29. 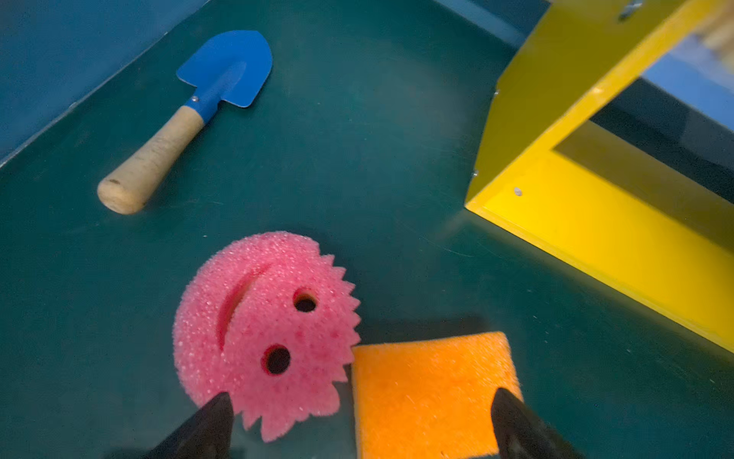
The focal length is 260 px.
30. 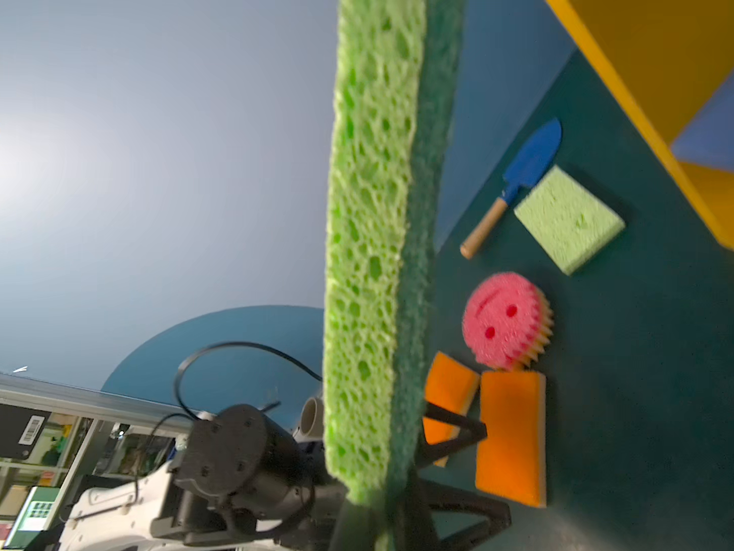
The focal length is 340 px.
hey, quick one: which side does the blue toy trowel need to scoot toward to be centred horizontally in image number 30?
left
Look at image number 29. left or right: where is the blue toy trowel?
left
